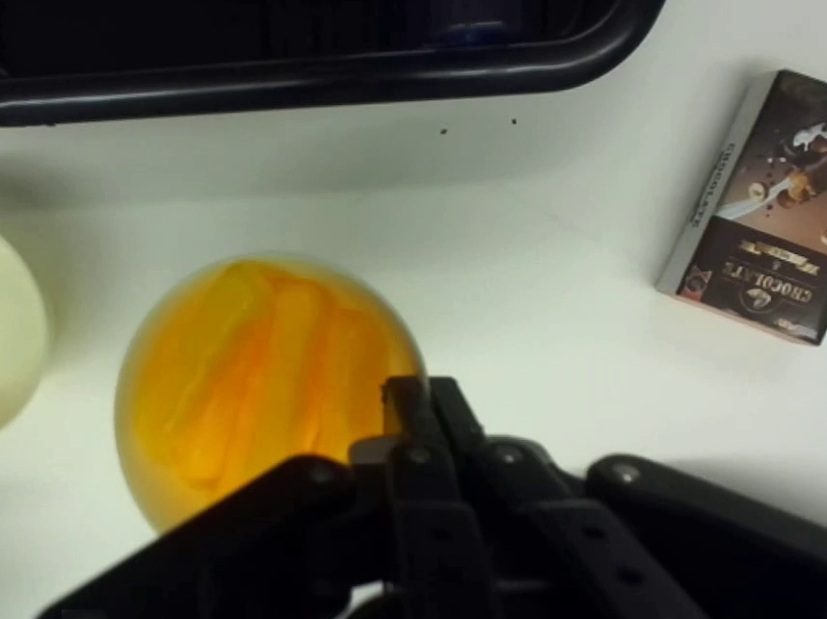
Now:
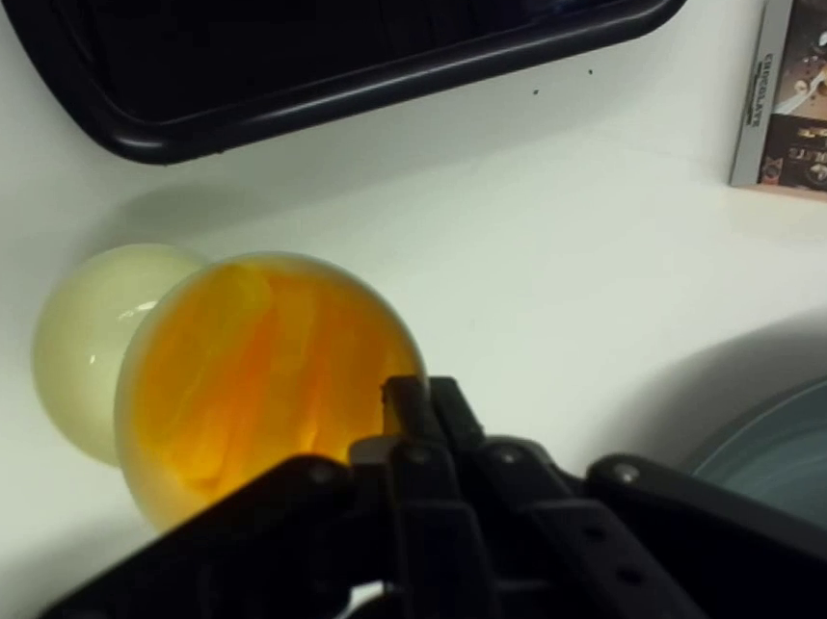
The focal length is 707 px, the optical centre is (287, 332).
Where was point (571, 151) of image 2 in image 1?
[471, 207]
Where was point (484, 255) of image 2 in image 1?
hidden
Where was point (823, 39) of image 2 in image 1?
[799, 139]
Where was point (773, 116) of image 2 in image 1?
[713, 219]
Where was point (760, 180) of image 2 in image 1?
[679, 291]
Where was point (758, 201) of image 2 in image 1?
[689, 317]
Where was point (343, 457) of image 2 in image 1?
moved
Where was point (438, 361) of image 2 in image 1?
hidden
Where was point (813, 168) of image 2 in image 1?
[751, 292]
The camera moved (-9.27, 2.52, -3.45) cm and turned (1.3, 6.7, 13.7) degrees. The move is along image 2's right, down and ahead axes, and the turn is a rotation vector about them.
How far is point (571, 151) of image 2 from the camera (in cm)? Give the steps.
In image 1: (471, 207)
Lens distortion: small
Corrected for the turn = (471, 207) rotated by (-1.3, -6.7, -13.7) degrees = (353, 196)
Parallax in x = 353 - 571 = -218 px
Pixels from centre = 353 - 287 = 66 px
Depth = (focal length · move right - pixels from centre · move ahead) / parallax = (707 · (-9.27) - 66 · (-3.45)) / (-218) = (-6553.89 - (-227.7)) / (-218) = -6326.19 / (-218) = 29.0 cm
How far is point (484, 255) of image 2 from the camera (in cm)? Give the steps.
In image 1: hidden, so can't triangulate
Depth by eye ≈ 29.5 cm
